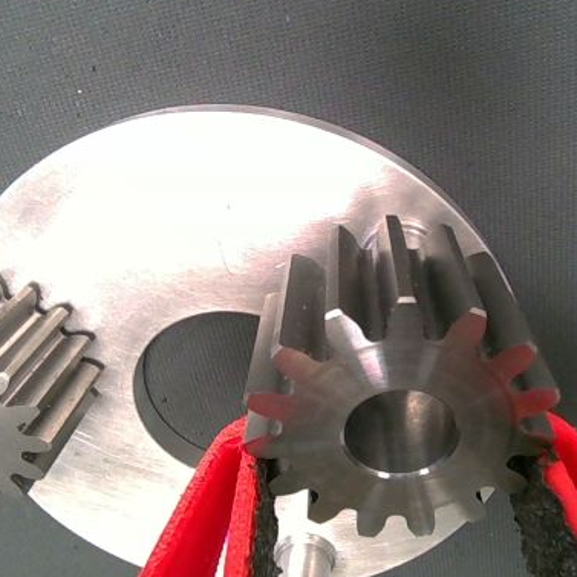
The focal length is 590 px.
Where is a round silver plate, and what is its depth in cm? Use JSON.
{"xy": [172, 215], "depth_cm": 11.9}
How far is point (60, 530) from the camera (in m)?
0.173
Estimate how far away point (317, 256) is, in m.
0.122
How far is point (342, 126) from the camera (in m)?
0.118
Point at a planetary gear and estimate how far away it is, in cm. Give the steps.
Pixel: (383, 418)
Edge pixels: (378, 531), (431, 228)
Size in the image = sqrt((431 - 378)^2 + (531 - 228)^2) = 308 px
Real size ≈ 4.8 cm
Distance from the camera = focal length * real size / size in the image = 590 * 4.8 / 308 = 9.2 cm
